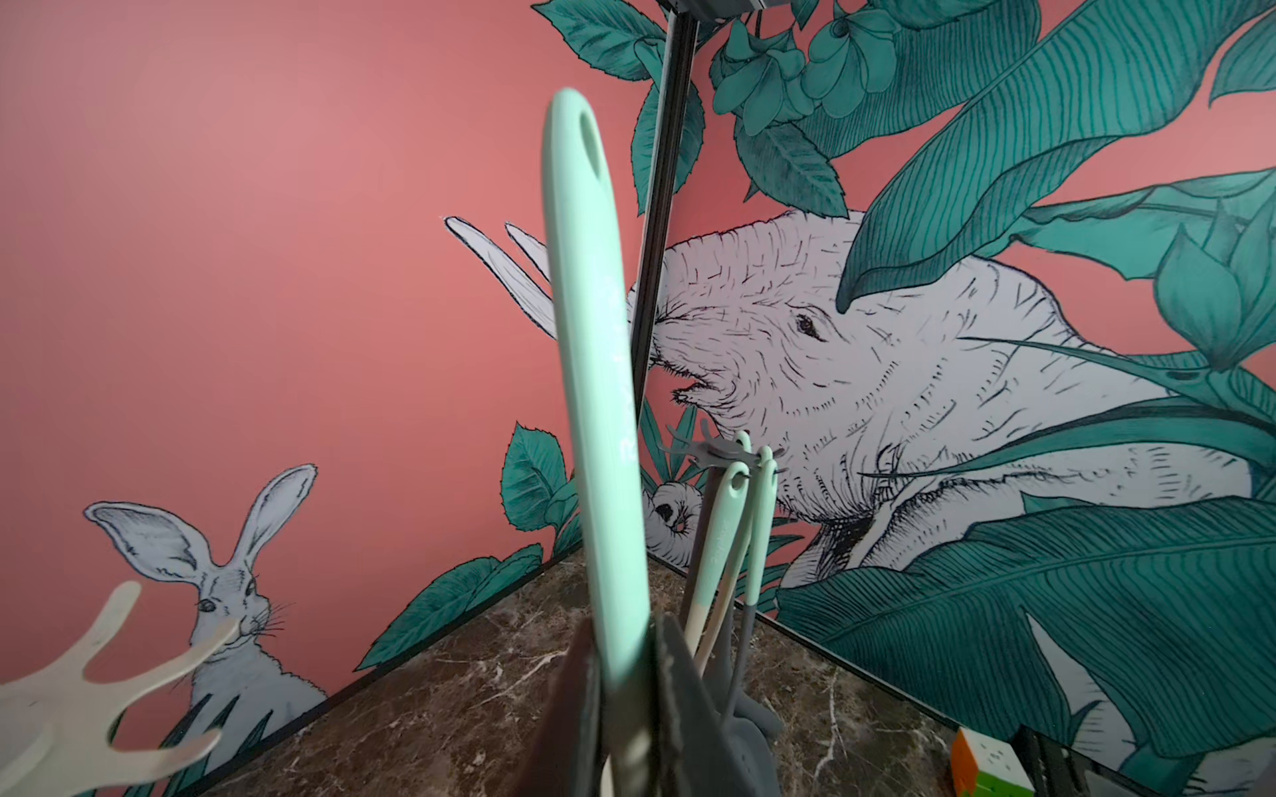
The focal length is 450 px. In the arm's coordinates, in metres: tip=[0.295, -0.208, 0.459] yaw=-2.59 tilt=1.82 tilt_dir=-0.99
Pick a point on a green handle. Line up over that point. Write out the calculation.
Green handle: at (593, 346)
Going straight down, the gripper lands at: (627, 639)
Error right in the picture ≈ -0.012 m
Error up in the picture ≈ -0.004 m
Picture right, in the arm's axes = (cos(yaw), sin(yaw)) = (cos(-2.59), sin(-2.59)) = (-0.852, -0.524)
Picture up, in the arm's axes = (-sin(yaw), cos(yaw)) = (0.524, -0.852)
Move = error right · picture right + error up · picture up = -0.012 · (-0.852, -0.524) + (-0.004) · (0.524, -0.852) = (0.008, 0.010) m
Target = tip + move = (0.295, -0.208) + (0.008, 0.010) = (0.303, -0.198) m
Length of the move = √(0.008² + 0.010²) = 0.013 m
Lined up to begin with (within 0.02 m)? 0.013 < 0.02, so yes
